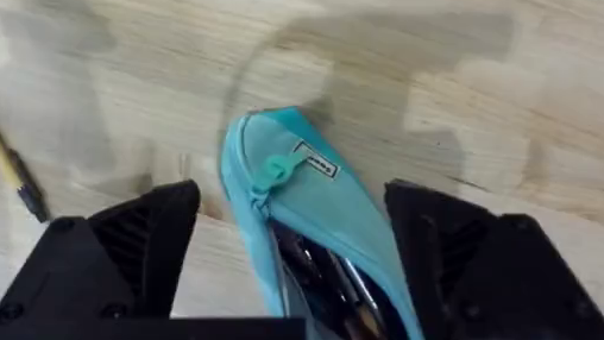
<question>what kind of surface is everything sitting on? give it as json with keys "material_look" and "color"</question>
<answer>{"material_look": "wood grain", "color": "pale beige"}</answer>
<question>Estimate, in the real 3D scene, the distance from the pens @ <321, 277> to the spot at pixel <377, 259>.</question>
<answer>7 centimetres.</answer>
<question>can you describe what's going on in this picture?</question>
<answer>a light blue zippered pouch lies partly open between two black gripper fingers, with some pens or similar slim items showing inside. a yellow and black pen-like object is at the left edge. shadows fall across the surface around the pouch.</answer>
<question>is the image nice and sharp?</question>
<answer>not really, it's a bit soft and blurry.</answer>
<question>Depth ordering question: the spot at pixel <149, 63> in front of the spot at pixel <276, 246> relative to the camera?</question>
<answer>No.</answer>
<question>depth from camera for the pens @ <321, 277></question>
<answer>32 centimetres.</answer>
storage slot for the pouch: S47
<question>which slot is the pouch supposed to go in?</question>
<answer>slot S47</answer>
